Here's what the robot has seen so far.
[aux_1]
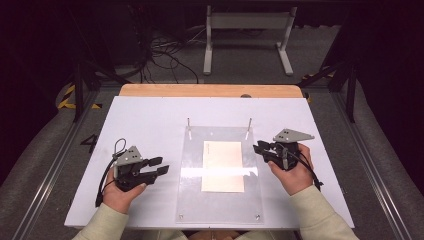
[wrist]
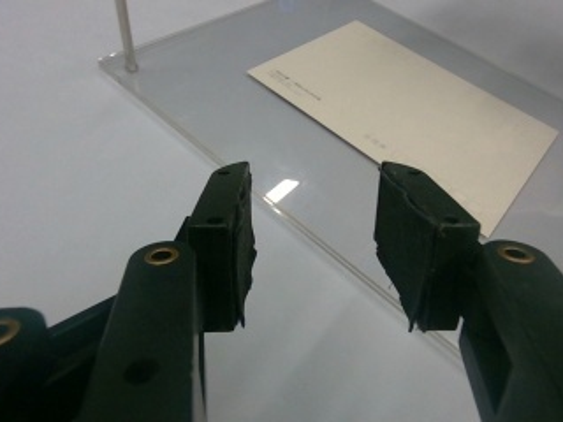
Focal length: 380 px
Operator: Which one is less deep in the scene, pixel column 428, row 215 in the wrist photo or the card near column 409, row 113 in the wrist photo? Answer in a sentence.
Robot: It's pixel column 428, row 215 in the wrist photo.
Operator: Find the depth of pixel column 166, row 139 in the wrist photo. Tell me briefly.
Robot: Somewhere near 21.5cm.
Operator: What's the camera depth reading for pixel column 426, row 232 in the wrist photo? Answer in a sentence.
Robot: The camera is 8.2cm from pixel column 426, row 232 in the wrist photo.
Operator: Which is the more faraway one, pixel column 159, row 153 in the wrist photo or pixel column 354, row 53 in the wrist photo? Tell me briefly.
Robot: Pixel column 354, row 53 in the wrist photo, by depth.
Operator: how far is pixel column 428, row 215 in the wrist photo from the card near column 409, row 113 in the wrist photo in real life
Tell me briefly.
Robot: Around 19.8cm.
